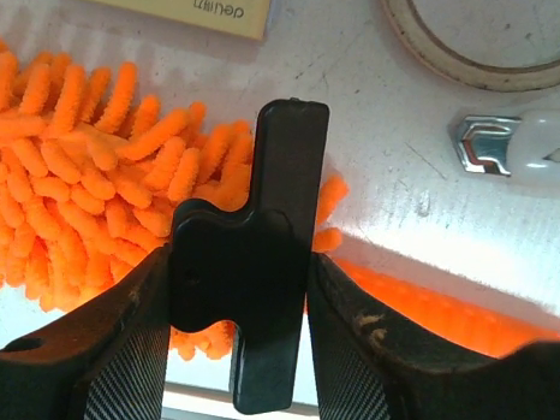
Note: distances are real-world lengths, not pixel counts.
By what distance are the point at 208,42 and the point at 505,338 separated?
0.514ft

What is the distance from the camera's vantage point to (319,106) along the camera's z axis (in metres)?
0.128

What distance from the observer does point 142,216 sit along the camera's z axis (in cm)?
15.8

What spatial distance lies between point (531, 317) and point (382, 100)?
0.109 metres

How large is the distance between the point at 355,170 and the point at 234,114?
0.169 feet

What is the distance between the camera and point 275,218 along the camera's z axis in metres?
0.134

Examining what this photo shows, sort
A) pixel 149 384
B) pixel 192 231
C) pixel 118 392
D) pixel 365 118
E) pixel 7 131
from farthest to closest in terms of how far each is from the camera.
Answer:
pixel 365 118 → pixel 7 131 → pixel 192 231 → pixel 149 384 → pixel 118 392

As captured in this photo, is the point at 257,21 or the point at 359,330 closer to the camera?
the point at 359,330

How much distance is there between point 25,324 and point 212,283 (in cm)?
14.0

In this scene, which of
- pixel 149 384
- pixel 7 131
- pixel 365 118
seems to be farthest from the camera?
pixel 365 118

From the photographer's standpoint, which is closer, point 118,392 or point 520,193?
point 118,392

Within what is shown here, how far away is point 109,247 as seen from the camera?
0.532ft

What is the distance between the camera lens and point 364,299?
4.14 inches

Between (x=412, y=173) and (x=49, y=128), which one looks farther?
(x=412, y=173)

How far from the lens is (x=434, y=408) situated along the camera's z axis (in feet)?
0.173

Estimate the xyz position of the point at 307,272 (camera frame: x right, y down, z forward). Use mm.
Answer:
(8, 18, 142)

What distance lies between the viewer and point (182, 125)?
0.511ft

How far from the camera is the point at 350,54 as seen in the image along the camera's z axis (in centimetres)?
17.4

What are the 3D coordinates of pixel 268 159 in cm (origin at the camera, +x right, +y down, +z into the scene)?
(-0.3, -1.4, 12.9)

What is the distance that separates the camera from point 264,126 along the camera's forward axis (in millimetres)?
126

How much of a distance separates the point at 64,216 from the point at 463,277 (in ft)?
0.513

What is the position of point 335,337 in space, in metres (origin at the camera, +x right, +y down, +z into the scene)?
(0.012, 0.027, 0.103)

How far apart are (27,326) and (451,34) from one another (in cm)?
22.4
